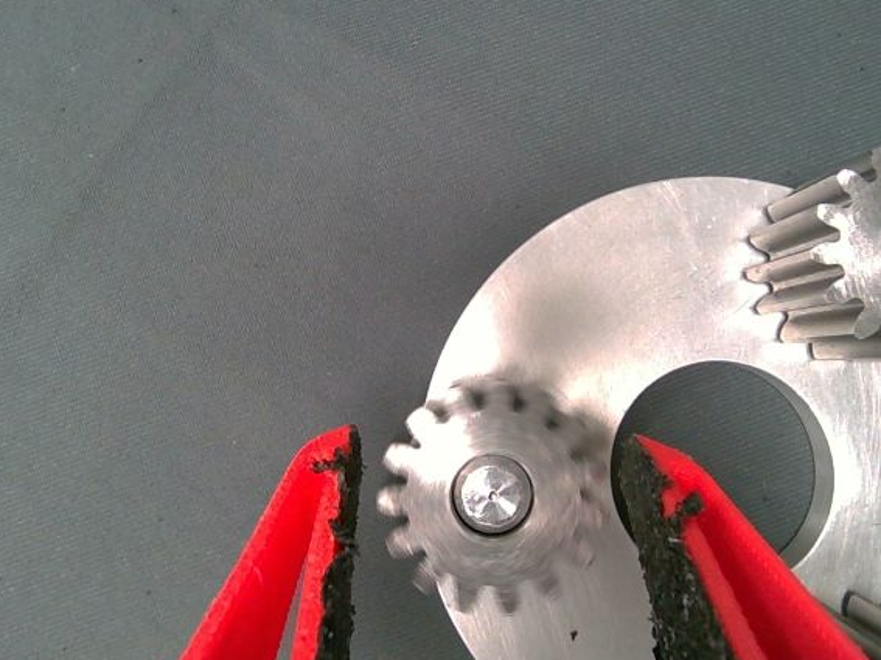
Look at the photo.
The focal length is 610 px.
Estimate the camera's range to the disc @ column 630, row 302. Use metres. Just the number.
0.137
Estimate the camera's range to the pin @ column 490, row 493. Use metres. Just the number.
0.108
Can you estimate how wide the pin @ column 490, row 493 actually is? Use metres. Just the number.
0.015
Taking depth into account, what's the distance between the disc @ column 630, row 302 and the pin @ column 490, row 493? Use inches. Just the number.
2.2
